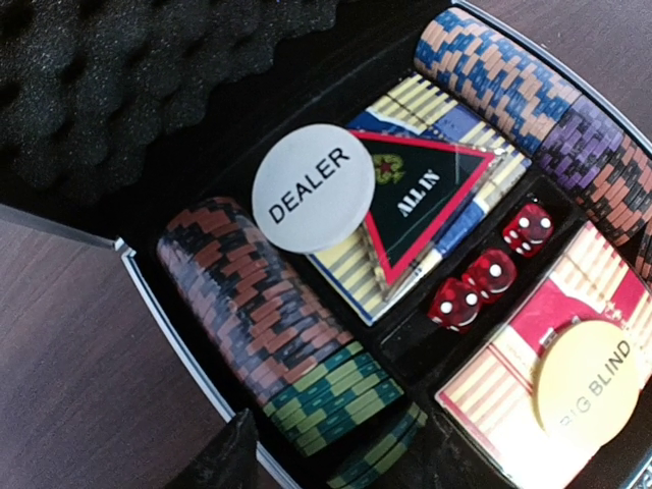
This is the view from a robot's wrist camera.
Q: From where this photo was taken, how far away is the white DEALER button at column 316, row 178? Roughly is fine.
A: It's roughly 0.12 meters from the lens.
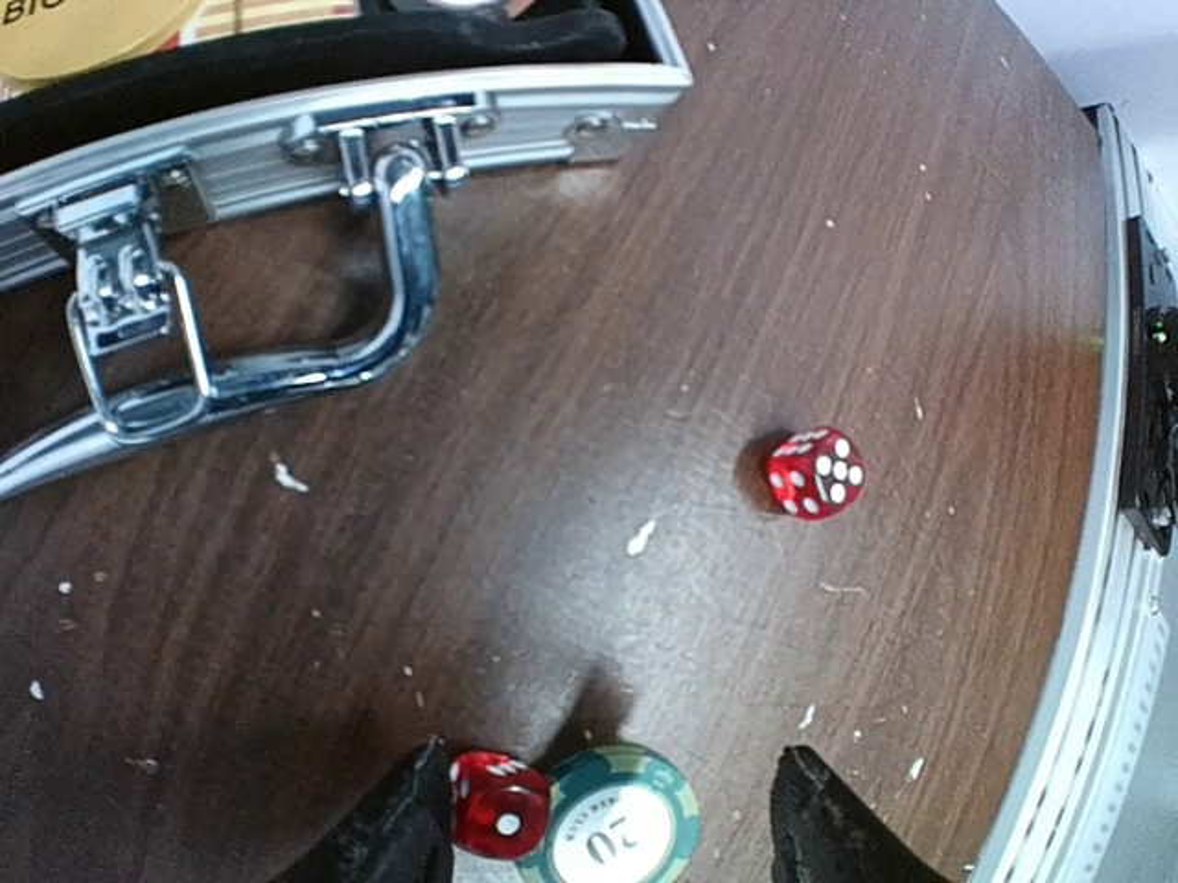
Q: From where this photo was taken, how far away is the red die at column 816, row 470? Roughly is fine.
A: It's roughly 0.12 meters from the lens.
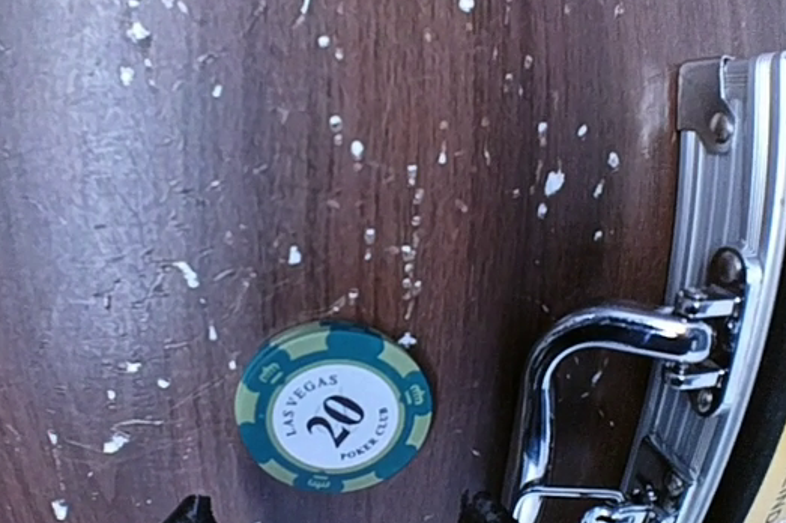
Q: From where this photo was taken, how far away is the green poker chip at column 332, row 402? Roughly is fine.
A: It's roughly 0.10 meters from the lens.
